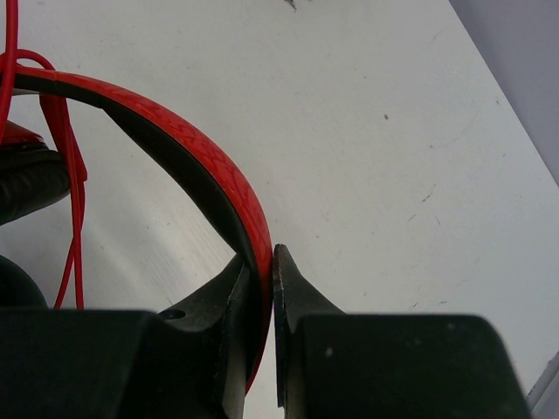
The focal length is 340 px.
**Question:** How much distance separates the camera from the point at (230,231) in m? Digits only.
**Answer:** 0.111

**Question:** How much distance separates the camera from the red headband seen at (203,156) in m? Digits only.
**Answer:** 0.108

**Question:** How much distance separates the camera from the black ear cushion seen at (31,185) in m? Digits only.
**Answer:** 0.135

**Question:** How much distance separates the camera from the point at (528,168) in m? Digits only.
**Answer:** 0.496

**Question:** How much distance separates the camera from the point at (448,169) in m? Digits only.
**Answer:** 0.443

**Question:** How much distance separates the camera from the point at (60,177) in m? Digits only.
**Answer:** 0.148

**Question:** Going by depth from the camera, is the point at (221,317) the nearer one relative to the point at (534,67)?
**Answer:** yes

